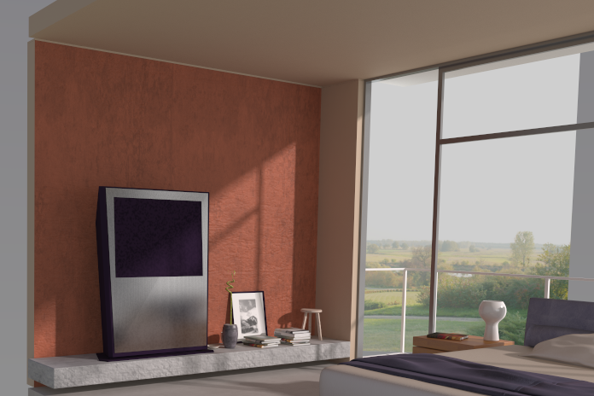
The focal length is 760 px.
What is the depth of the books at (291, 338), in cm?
823.1
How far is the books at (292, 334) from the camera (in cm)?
822.8
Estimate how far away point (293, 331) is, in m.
8.219
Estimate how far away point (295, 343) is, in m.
8.226
